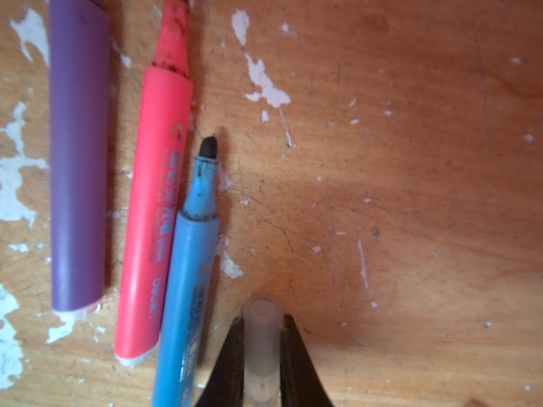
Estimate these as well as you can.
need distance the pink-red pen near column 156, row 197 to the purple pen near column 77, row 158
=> The Euclidean distance from the pink-red pen near column 156, row 197 to the purple pen near column 77, row 158 measures 26 mm.
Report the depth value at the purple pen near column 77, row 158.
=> The purple pen near column 77, row 158 appears at a camera distance of 69 mm.
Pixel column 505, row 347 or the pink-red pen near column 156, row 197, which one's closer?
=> The nearer to the camera, of the pink-red pen near column 156, row 197 and pixel column 505, row 347, is the pink-red pen near column 156, row 197.
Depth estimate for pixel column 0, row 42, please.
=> Seen from the camera, pixel column 0, row 42 lies at a depth of 73 mm.
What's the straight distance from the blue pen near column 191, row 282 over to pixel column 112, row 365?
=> Straight-line distance, the blue pen near column 191, row 282 to pixel column 112, row 365: 62 mm.
